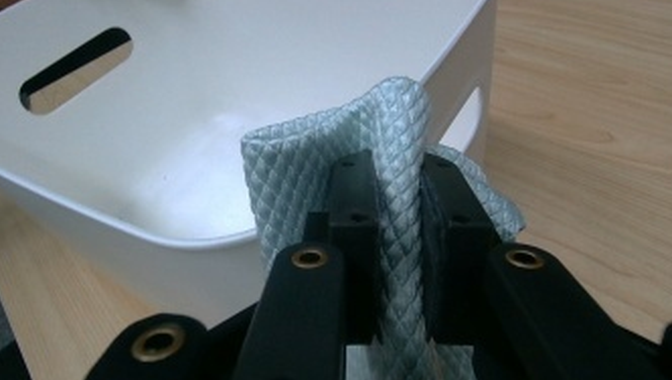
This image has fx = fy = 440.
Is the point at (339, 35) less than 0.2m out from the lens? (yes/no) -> No.
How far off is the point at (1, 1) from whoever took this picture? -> Approximately 26.4cm.
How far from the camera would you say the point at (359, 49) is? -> Maybe 27.3cm.
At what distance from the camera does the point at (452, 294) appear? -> Looks like 7.8cm.
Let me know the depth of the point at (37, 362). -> About 26.5cm from the camera.
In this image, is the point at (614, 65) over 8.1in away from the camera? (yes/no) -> Yes.
